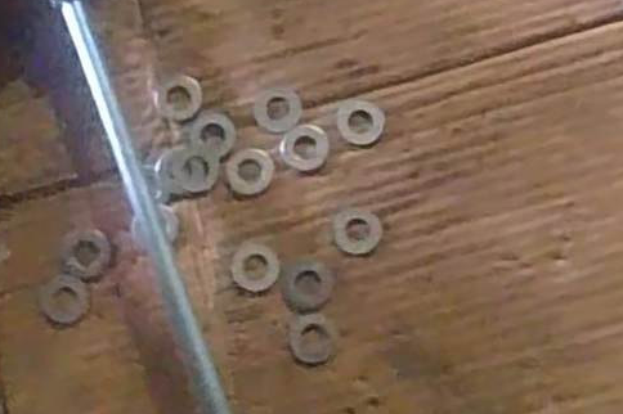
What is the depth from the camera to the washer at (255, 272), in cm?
46.8
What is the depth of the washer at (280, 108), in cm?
48.2
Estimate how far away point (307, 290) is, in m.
0.464
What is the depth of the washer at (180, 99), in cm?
49.2
